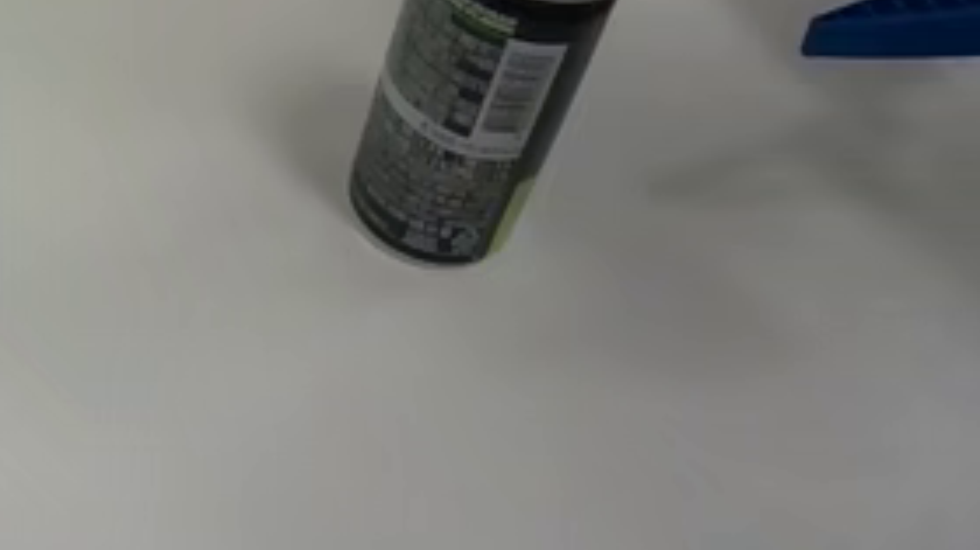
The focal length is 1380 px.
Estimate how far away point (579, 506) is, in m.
0.367
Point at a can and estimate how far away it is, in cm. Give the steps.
Pixel: (481, 64)
Edges: (390, 39), (573, 100)
Apparent size = √((573 − 390)² + (100 − 39)²) = 193 px
Actual size ≈ 5.1 cm
Distance from the camera = focal length × actual size ÷ apparent size = 1380 × 5.1 ÷ 193 = 36.5 cm
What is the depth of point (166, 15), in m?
0.440
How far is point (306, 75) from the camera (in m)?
0.442
